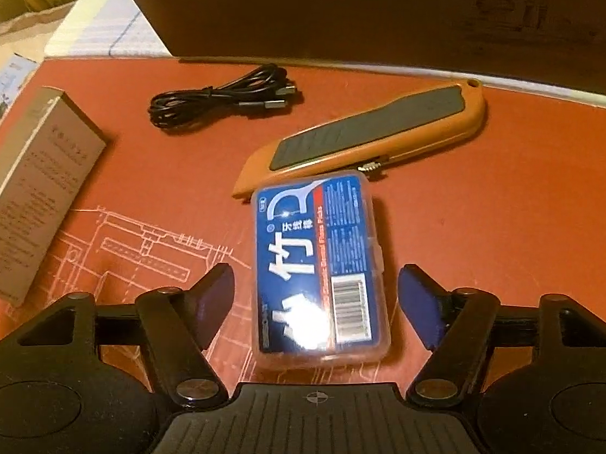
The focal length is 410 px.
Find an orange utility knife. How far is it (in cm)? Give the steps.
Pixel: (430, 119)
Endpoints: (234, 188), (483, 99)
Size in the image = √((483 - 234)² + (188 - 99)²) = 264 px
Real size ≈ 14.0 cm
Depth = focal length × real size / size in the image = 410 × 14.0 / 264 = 21.7 cm
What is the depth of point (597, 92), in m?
0.20
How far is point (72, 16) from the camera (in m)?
0.39
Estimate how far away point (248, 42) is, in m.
0.26
